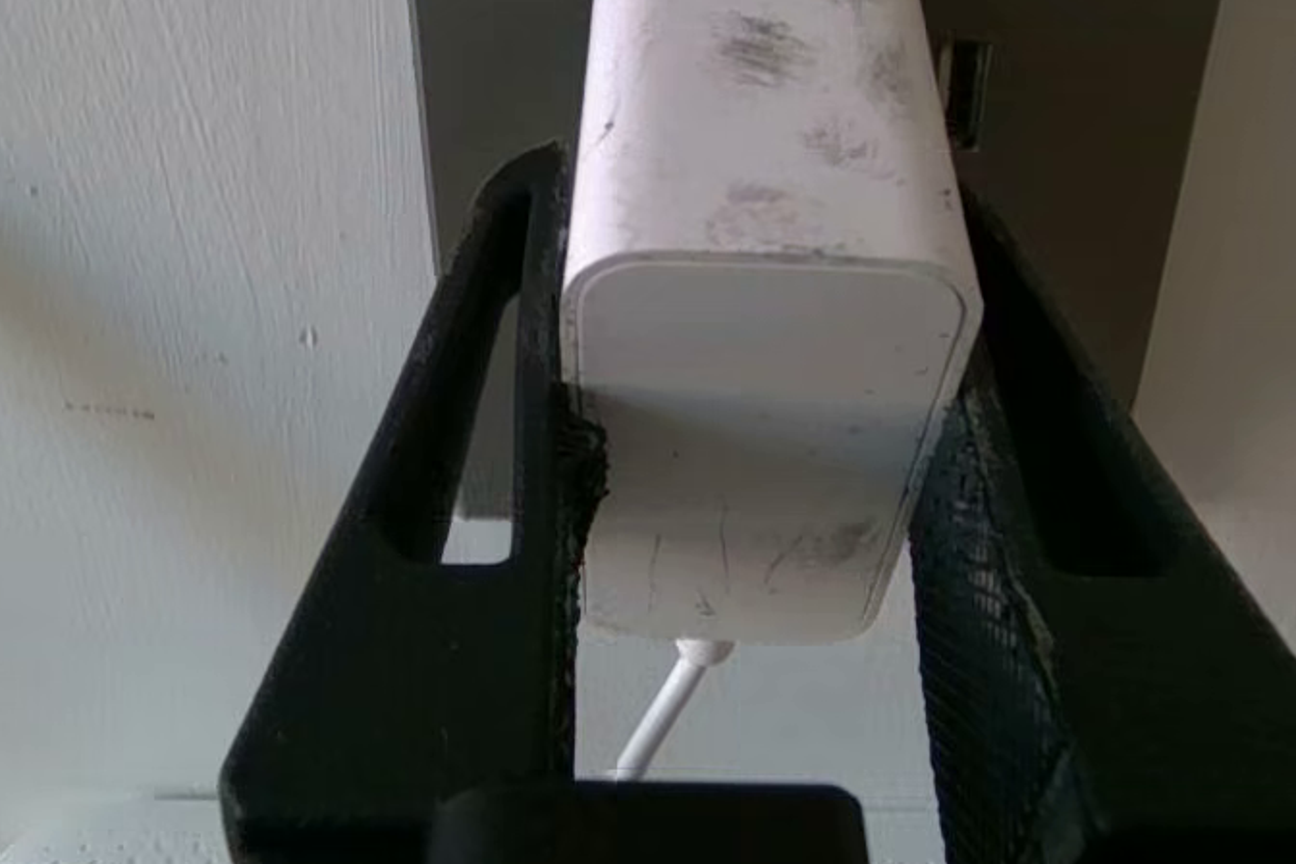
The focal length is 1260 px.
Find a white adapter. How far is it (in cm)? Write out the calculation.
Location: (766, 236)
Edges: (568, 257), (974, 279)
Span in pixels = √((974 - 568)² + (279 - 257)²) = 407 px
Real span ≈ 2.8 cm
Depth = focal length · real span / span in pixels = 1260 · 2.8 / 407 = 8.7 cm
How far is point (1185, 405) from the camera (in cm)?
15.6
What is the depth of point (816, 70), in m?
0.099
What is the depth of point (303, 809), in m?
0.065
